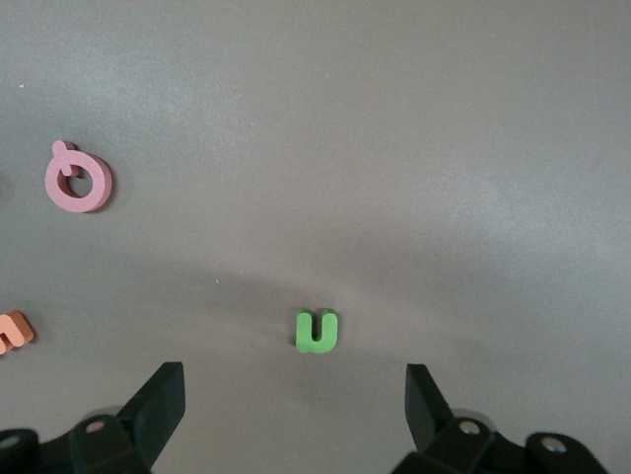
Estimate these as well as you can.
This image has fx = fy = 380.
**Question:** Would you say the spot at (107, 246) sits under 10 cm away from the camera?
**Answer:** No.

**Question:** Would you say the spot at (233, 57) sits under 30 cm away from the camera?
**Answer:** Yes.

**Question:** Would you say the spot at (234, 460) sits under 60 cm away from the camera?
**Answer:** Yes.

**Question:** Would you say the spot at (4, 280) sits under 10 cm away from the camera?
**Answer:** No.

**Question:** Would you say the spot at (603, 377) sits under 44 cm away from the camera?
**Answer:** Yes.

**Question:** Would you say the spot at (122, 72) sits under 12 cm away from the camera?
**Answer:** No.

